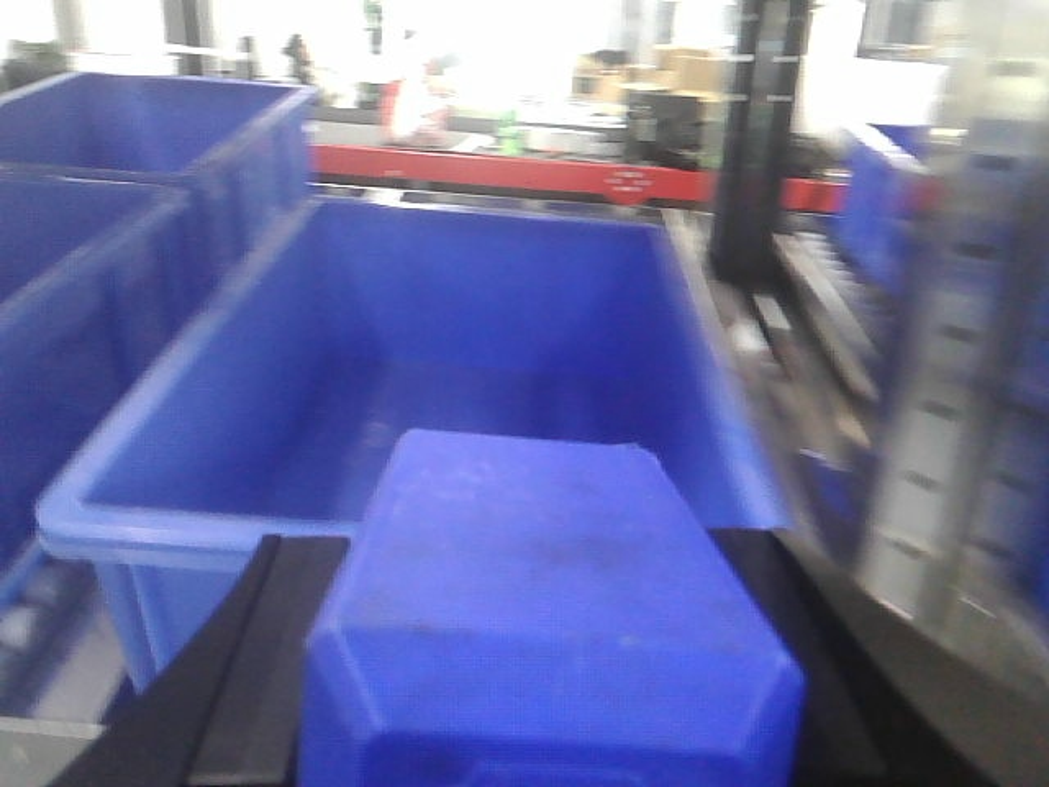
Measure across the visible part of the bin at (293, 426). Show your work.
Physical size ~ 42.7 cm
Edges: (55, 486), (701, 324)
Size in pixels = sqrt((701 - 55)**2 + (486 - 324)**2) = 666 px
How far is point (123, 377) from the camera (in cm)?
65.6
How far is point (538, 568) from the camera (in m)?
0.079
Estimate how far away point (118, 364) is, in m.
0.646
